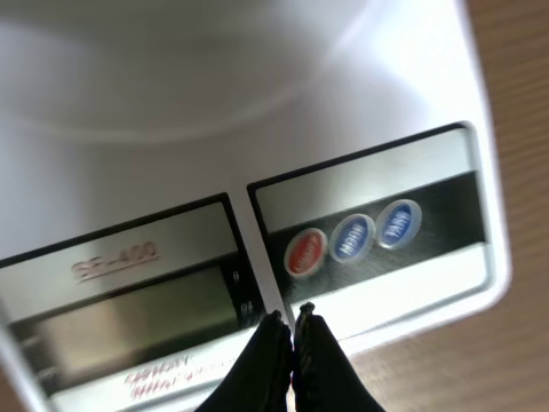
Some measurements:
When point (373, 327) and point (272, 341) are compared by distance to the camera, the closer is point (272, 341).
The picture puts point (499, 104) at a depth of 127mm.
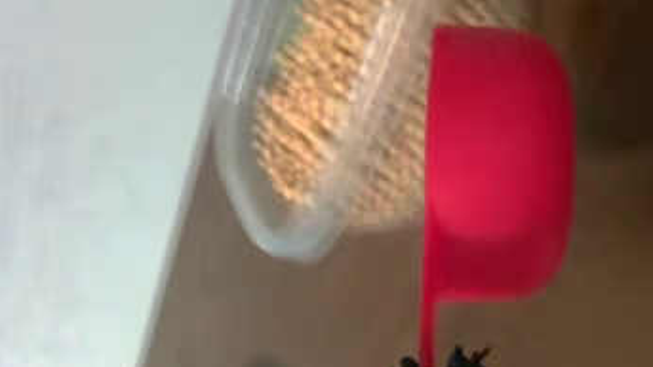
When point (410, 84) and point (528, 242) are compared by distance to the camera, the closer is point (528, 242).
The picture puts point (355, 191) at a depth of 235mm.
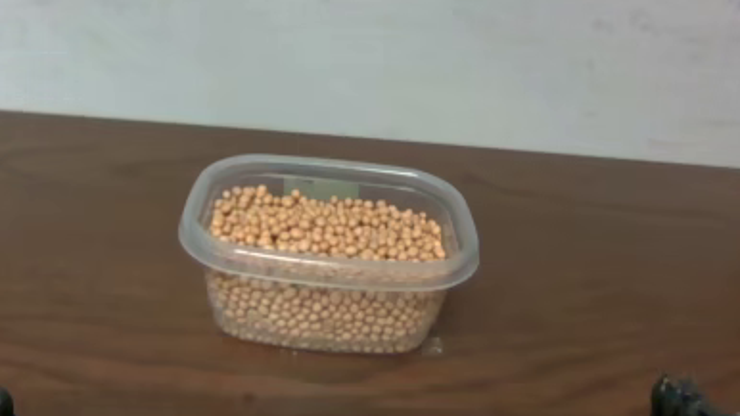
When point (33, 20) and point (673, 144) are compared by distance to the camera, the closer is point (33, 20).
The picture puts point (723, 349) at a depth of 394mm.
